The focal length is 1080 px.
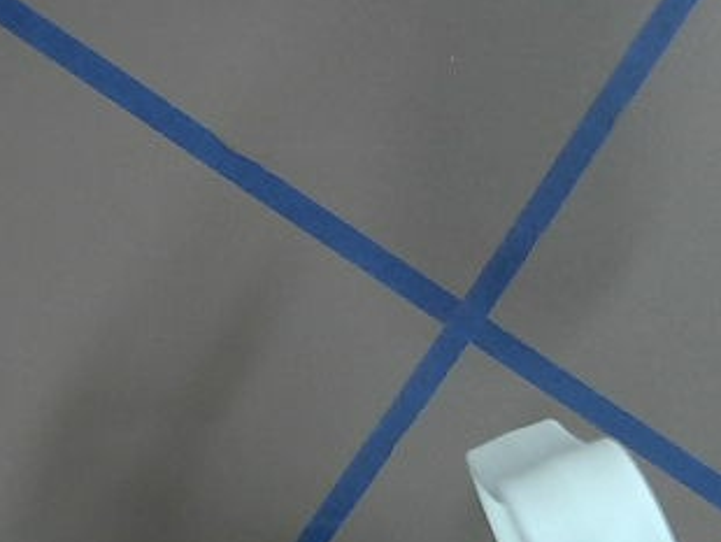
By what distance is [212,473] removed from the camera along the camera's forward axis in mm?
361

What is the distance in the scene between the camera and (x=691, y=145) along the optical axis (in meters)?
0.351

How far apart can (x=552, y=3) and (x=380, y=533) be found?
18.3 cm

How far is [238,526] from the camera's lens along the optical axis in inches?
14.26

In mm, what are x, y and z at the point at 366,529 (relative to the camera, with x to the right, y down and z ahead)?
(2, 87, 362)

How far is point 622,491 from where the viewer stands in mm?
163

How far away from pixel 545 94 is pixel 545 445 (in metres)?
0.182

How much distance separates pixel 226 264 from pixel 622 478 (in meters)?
0.213

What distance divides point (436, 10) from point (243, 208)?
8.9 cm

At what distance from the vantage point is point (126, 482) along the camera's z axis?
0.362 meters

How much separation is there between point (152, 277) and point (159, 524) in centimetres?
8.3

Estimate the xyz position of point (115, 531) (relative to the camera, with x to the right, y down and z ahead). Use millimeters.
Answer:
(-83, 88, 363)

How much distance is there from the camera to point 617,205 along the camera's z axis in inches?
13.88

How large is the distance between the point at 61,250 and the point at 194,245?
0.043 metres

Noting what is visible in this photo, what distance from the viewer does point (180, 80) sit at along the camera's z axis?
35.3 centimetres

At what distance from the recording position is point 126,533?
1.192 ft

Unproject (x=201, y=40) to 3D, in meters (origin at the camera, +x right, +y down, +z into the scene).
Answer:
(-0.051, -0.073, 0.352)

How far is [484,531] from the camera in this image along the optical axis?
0.361 m
